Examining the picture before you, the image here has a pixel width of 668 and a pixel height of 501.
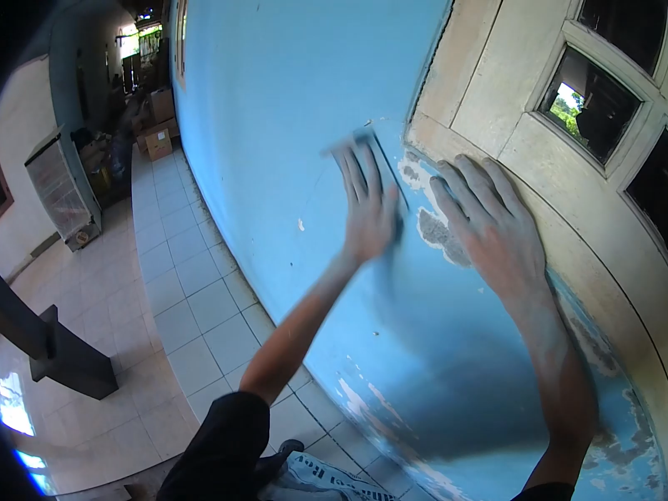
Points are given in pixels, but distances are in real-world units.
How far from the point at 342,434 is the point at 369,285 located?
117.3cm

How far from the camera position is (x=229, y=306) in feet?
5.168

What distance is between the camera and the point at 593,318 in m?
0.152

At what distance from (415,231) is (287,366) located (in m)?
0.257

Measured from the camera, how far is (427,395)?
46.5 cm

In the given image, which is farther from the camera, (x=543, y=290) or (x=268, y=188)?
(x=268, y=188)

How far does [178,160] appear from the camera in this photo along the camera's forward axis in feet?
8.261

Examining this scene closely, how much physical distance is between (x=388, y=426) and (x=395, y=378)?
0.424 m

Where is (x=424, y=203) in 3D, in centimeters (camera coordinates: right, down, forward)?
(11.1, -5.8, 30.0)

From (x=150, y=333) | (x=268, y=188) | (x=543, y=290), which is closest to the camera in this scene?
(x=543, y=290)

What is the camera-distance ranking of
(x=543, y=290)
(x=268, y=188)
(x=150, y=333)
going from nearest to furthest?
(x=543, y=290)
(x=268, y=188)
(x=150, y=333)

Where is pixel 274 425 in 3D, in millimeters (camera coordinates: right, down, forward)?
(-349, 939, 1134)

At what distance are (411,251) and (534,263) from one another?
0.604 ft

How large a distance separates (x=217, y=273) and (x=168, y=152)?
1983 mm

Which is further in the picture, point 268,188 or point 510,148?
point 268,188

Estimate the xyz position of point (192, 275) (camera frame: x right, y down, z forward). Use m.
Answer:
(-1.042, 0.175, 1.668)

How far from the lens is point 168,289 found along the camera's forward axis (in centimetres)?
157.9

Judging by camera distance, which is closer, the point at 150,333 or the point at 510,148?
the point at 510,148

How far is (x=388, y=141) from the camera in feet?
0.979

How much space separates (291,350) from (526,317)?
0.949 ft

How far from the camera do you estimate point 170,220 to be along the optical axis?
6.671 ft

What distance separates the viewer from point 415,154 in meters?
0.277

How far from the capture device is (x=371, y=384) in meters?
0.707
